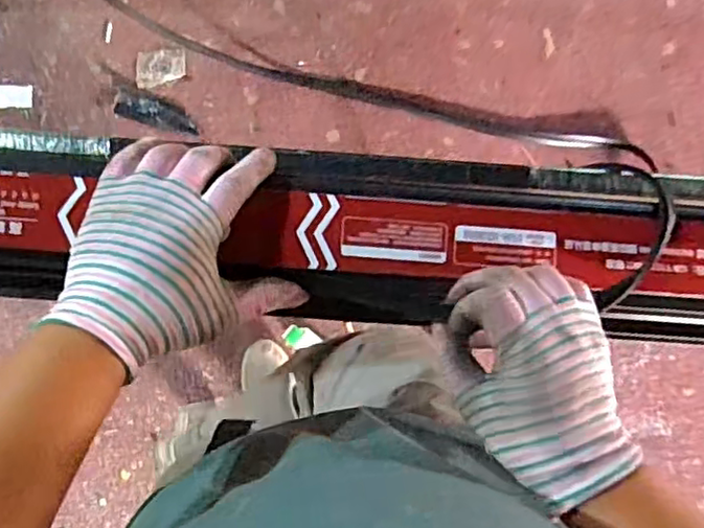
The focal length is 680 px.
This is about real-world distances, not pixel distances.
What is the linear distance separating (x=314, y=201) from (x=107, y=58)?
3.776 feet

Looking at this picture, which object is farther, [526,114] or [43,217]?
[526,114]

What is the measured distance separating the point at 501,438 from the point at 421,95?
3.946 ft

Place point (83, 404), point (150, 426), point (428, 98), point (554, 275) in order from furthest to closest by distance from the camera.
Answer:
point (428, 98), point (150, 426), point (554, 275), point (83, 404)

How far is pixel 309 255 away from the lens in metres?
0.459

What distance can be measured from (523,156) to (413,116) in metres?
0.258

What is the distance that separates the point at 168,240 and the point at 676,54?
1520 millimetres

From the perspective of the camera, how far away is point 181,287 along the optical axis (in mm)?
407

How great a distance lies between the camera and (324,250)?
461 millimetres

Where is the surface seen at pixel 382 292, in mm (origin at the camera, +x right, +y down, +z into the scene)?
(19, 19, 469)

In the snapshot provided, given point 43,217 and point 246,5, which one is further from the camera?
point 246,5

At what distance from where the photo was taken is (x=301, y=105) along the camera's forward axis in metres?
1.477

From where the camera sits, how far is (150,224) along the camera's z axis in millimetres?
410

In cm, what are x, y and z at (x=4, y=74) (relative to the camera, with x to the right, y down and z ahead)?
(-75.0, -40.9, 138.7)

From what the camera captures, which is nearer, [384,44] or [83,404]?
[83,404]

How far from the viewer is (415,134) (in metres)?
1.491

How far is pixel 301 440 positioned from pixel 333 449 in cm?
4.2

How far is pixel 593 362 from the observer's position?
1.354 ft

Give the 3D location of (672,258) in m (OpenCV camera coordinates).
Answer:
(0.216, -0.005, 0.497)

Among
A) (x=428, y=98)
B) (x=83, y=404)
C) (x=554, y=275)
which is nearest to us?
(x=83, y=404)

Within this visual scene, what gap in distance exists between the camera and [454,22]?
157.2cm

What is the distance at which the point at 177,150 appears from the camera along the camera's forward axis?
17.37 inches

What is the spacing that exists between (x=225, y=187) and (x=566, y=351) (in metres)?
0.221
